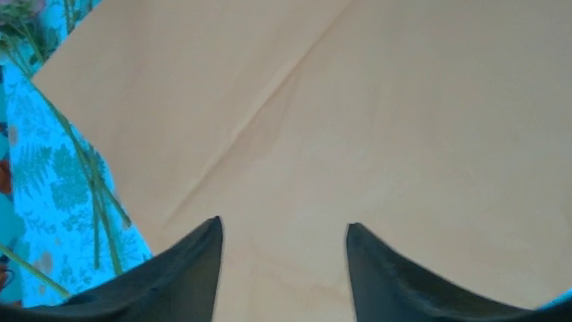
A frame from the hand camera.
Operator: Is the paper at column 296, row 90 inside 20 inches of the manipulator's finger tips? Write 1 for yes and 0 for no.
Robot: 1
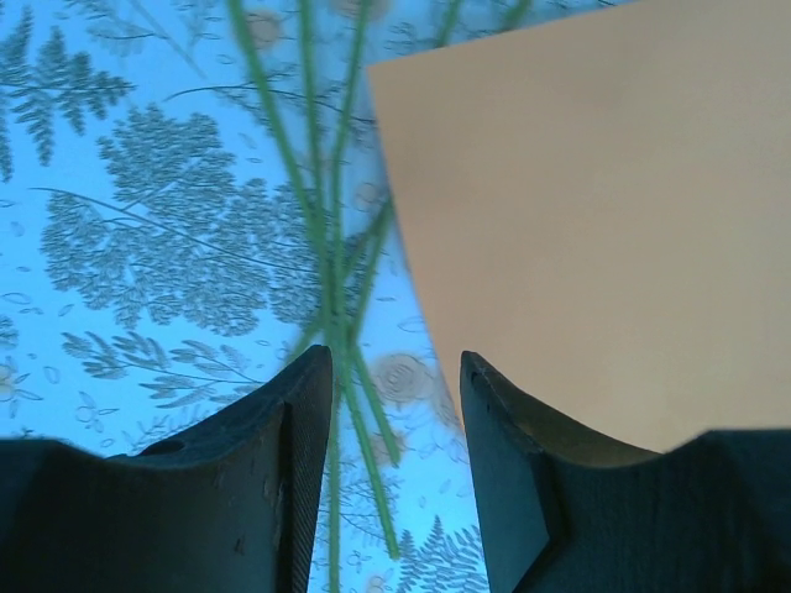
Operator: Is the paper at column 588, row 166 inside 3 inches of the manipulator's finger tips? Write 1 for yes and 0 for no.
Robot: 0
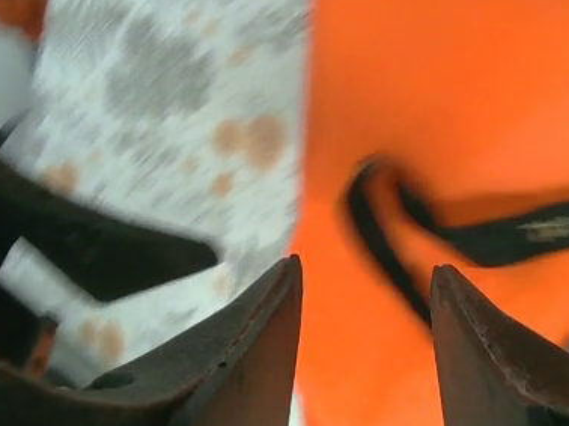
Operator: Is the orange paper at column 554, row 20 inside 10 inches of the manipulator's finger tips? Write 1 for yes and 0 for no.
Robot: 1
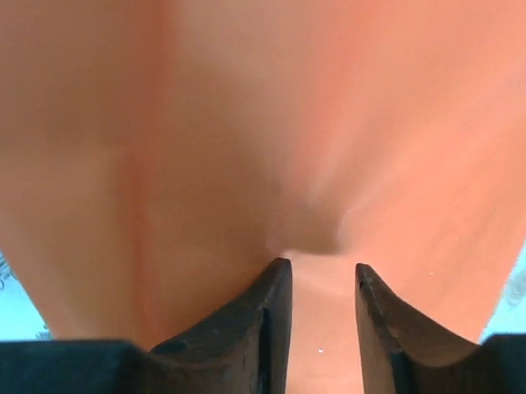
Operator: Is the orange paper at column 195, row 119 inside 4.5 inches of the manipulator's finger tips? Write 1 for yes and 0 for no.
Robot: 1
